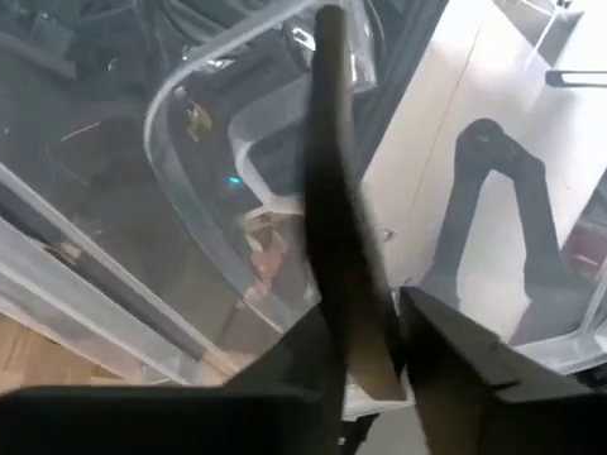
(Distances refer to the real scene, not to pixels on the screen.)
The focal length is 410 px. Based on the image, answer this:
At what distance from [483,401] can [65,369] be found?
0.36 meters

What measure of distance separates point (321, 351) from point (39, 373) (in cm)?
32.8

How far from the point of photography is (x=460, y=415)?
6.5 centimetres

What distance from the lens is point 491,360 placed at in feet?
0.20

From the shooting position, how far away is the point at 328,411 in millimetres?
64

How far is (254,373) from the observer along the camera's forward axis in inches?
2.44

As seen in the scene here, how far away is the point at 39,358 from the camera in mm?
328

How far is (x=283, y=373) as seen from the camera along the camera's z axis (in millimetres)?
61

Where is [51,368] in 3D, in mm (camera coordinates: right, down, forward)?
(-193, 108, 322)

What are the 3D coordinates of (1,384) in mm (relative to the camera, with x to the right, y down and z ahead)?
(-206, 108, 289)

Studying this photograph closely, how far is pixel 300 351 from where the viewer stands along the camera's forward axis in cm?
6.7

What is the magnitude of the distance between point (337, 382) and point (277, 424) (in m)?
0.04

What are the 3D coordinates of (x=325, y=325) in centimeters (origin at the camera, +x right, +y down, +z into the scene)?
(0.4, 1.9, 7.8)

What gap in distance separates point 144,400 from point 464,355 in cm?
4.9

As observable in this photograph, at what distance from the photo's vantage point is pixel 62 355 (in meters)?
0.34

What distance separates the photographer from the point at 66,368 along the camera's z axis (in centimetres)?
32.9

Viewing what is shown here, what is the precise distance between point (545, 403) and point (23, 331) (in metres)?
0.41
